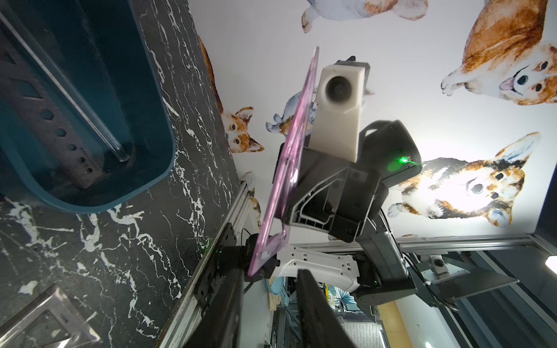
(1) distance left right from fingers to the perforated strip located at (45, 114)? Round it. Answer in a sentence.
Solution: That's 0.23m to the left.
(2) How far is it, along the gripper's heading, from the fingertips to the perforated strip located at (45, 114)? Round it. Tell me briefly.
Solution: About 0.13m.
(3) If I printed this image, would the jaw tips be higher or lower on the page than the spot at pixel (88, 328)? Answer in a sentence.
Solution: In the image, the jaw tips appear higher than the spot at pixel (88, 328).
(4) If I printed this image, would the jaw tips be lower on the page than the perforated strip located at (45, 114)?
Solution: Yes.
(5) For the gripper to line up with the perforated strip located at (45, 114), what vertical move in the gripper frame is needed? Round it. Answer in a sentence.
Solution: It's 0.05m up.
